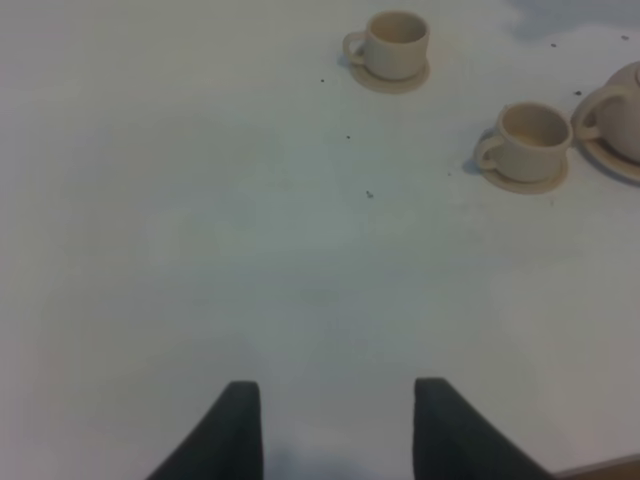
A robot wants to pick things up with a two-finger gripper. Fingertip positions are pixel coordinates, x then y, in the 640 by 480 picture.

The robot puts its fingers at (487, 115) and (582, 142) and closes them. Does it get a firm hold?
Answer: No

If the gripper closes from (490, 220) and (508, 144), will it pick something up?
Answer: No

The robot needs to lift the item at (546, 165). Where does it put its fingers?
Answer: [[476, 139], [576, 166]]

